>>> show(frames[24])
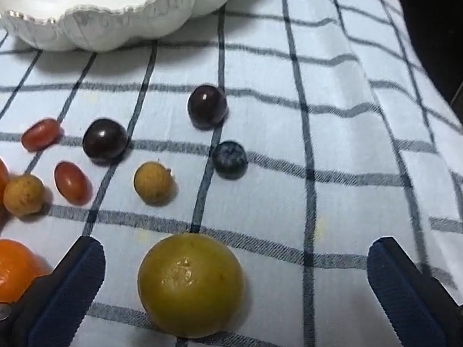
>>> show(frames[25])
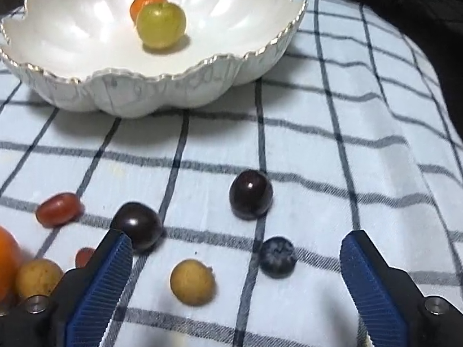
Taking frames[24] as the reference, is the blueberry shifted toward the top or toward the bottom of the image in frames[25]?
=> toward the bottom
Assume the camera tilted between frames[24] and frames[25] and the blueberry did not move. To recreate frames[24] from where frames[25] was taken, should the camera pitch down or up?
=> down
